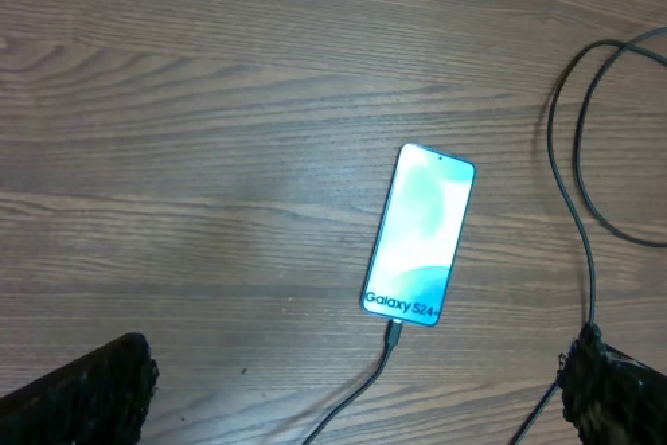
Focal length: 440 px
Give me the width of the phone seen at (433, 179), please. Looks like 75 mm.
